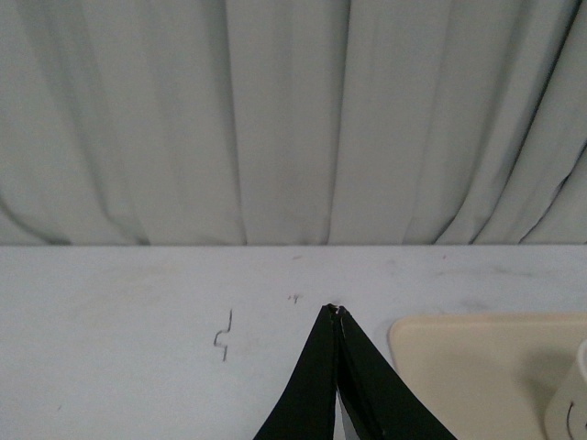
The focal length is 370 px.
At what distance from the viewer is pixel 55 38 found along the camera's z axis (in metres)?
0.361

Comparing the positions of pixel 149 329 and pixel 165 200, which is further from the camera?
pixel 165 200

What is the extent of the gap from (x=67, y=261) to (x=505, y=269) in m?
0.608

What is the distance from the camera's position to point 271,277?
1.573 feet

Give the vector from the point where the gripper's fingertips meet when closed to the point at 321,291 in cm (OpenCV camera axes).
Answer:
(2.6, 6.2, 35.6)

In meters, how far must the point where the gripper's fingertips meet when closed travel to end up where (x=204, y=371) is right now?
0.303

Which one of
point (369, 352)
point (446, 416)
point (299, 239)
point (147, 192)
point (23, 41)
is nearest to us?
point (369, 352)

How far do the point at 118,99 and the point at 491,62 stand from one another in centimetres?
39.3

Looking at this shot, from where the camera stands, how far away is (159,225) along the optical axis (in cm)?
50.0

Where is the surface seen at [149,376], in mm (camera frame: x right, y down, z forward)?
(-141, 148, 357)

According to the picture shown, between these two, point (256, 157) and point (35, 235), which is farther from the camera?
point (35, 235)

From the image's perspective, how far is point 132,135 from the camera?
0.408 metres

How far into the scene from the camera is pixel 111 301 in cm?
44.4

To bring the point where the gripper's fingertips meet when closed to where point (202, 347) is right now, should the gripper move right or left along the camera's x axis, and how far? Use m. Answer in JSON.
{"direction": "left", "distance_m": 0.105}

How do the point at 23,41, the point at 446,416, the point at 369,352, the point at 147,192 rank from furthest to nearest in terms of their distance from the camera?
1. the point at 147,192
2. the point at 23,41
3. the point at 446,416
4. the point at 369,352

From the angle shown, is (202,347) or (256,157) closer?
(202,347)

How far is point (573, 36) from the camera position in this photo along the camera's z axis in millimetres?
364

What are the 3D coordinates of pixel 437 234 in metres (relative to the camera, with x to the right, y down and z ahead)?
(0.209, 0.013, 0.528)

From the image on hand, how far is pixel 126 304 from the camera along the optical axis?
44.0cm

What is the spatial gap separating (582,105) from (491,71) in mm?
113

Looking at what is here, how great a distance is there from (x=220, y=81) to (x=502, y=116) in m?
0.312

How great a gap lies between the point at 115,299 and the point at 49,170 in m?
0.175

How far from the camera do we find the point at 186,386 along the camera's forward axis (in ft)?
1.140

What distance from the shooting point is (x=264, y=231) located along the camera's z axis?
1.670ft

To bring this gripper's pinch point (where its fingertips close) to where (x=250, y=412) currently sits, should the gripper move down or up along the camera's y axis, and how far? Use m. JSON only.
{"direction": "down", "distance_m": 0.146}

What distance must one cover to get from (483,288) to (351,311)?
0.587 ft

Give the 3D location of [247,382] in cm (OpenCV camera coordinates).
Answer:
(-4.4, 15.1, 35.1)
